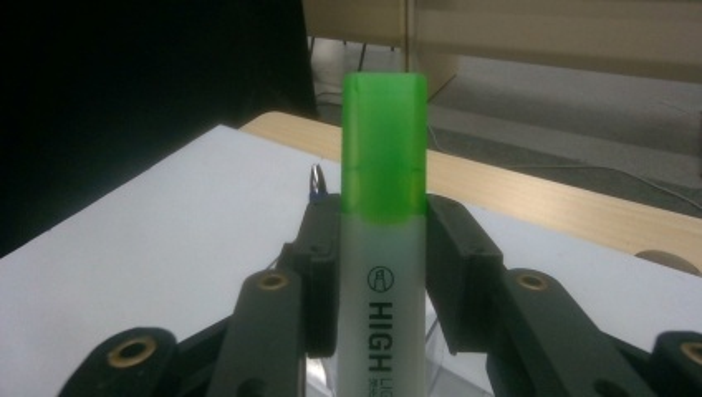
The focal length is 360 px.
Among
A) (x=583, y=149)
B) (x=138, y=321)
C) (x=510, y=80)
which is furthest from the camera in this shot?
(x=510, y=80)

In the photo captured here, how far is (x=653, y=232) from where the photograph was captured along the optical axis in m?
0.34

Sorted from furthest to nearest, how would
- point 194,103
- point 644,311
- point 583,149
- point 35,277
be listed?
point 583,149, point 194,103, point 35,277, point 644,311

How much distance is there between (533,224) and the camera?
1.083ft

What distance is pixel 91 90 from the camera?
0.79 metres

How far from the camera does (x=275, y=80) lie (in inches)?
50.54

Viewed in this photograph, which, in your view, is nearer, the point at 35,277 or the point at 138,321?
the point at 138,321

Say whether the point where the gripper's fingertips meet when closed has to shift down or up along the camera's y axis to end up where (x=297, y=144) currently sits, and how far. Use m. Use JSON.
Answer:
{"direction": "up", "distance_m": 0.083}

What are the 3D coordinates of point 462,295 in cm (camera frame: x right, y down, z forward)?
(2.2, 1.9, 7.1)

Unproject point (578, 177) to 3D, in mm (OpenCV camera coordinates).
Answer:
(899, -82, 1409)

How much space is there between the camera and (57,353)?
28.0 cm

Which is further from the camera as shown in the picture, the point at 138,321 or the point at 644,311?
the point at 138,321

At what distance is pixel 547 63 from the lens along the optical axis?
1.43 metres

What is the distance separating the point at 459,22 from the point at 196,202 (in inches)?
57.23

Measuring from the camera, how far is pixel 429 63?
1813 millimetres

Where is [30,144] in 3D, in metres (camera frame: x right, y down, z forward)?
(-0.648, -0.109, 0.724)

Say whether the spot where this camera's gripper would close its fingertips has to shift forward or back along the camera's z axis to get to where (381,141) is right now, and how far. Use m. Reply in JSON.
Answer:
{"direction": "back", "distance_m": 0.030}

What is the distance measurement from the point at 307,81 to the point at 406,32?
0.56 metres

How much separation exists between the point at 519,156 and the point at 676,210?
0.55 m

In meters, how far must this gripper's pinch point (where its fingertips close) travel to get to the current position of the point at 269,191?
0.31

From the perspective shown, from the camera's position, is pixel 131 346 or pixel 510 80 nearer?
pixel 131 346

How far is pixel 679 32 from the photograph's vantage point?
1.18 meters

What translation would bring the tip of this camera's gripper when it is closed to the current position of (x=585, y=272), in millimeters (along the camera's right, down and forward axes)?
(180, 53, 175)

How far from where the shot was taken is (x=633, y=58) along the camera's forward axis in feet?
4.23

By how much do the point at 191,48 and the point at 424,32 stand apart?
103.8 cm

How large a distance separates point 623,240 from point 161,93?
39.56 inches

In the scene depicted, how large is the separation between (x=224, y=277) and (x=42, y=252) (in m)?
0.21
